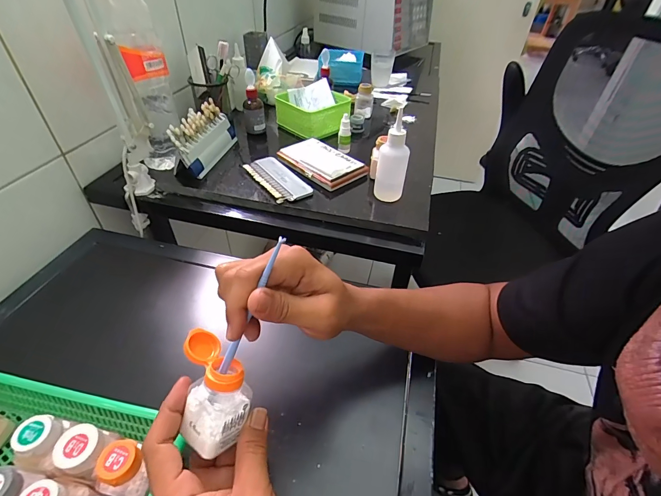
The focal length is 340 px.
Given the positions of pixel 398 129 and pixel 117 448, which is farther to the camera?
pixel 398 129

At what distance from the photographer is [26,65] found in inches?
21.39

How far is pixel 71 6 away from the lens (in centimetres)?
44.2

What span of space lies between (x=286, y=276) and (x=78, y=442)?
22.8cm

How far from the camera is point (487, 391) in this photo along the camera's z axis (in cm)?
57.0

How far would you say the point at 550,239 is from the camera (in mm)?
1037

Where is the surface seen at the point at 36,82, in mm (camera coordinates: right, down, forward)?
(-487, -274, 563)

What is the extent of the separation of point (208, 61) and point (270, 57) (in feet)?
0.67

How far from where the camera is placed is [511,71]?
101.5 centimetres

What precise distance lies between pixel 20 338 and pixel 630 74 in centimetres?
236.7

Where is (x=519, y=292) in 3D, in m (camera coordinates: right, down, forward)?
(0.213, 0.049, 0.381)

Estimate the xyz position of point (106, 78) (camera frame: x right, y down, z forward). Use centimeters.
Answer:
(-33.5, -25.3, 50.8)

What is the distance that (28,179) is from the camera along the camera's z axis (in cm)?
53.0

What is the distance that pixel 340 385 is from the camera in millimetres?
593

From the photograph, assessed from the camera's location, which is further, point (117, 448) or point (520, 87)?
point (520, 87)

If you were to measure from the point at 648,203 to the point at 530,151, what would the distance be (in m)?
0.36

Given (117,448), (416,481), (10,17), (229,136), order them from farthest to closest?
(229,136) > (10,17) > (416,481) > (117,448)

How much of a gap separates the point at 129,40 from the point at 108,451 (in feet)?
1.90

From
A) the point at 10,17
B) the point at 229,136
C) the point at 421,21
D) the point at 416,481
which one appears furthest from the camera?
the point at 421,21

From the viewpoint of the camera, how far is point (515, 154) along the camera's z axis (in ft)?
3.64

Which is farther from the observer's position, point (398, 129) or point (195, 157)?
point (195, 157)

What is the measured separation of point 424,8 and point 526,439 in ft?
4.98

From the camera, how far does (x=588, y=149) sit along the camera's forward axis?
1926 millimetres
